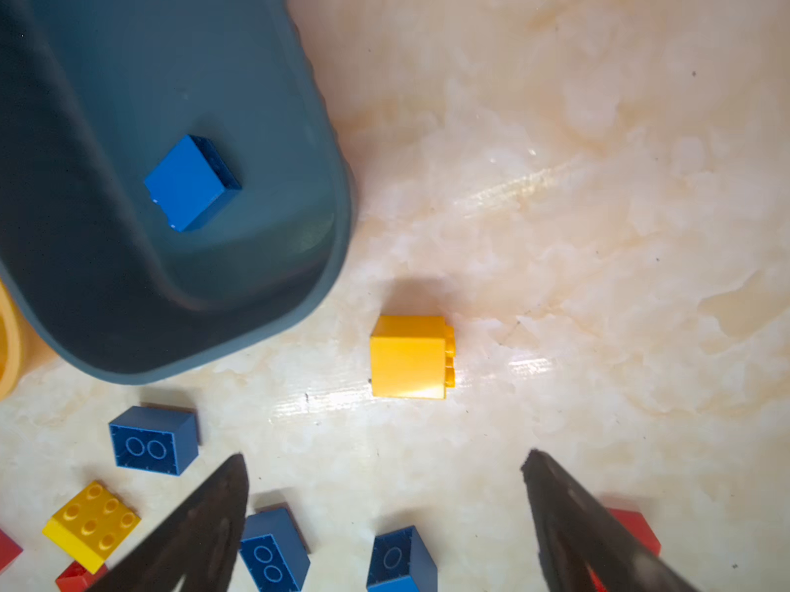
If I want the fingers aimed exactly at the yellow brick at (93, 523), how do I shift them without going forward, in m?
0.213 left, 0.170 down
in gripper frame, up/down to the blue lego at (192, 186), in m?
0.052 up
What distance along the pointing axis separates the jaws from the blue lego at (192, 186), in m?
0.118
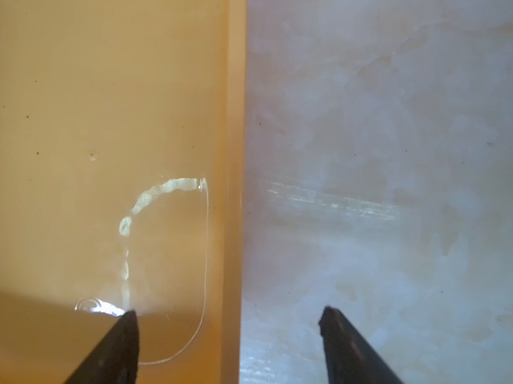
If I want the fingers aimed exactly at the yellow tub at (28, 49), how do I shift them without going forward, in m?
0.109 left, 0.067 up
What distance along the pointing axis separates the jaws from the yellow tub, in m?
0.109
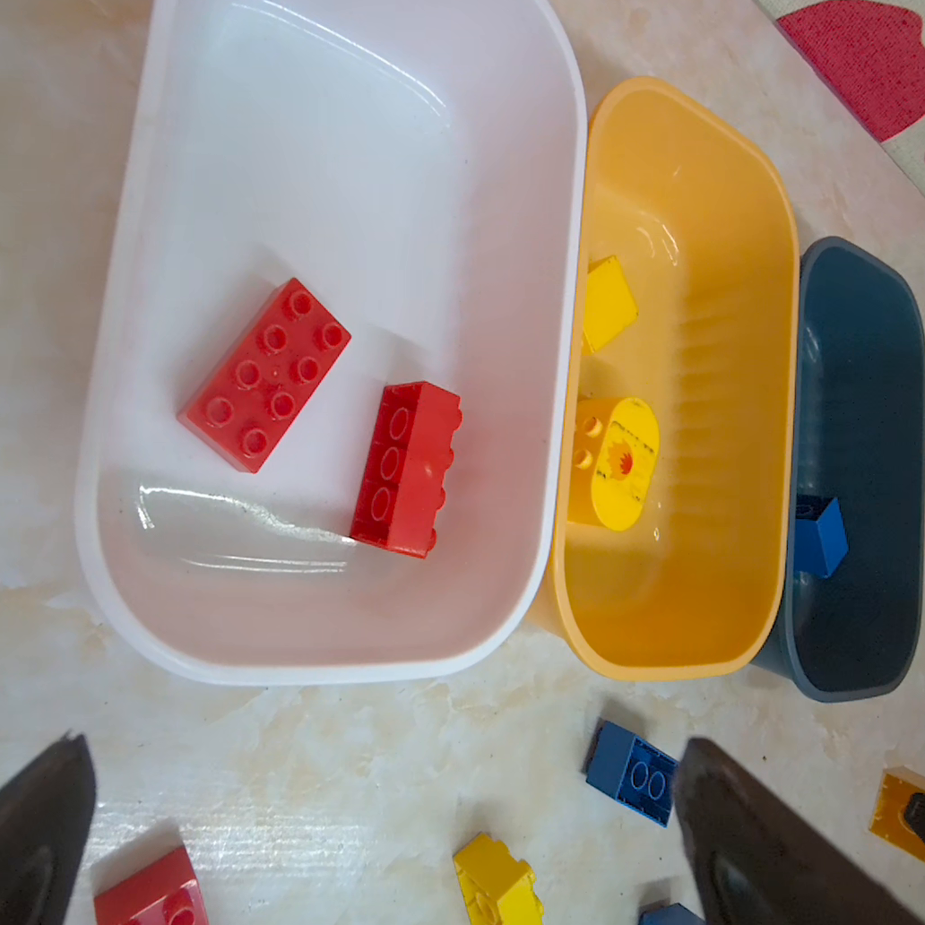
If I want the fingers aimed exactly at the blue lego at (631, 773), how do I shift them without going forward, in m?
0.131 right, 0.203 down
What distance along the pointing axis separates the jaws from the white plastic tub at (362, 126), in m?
0.228
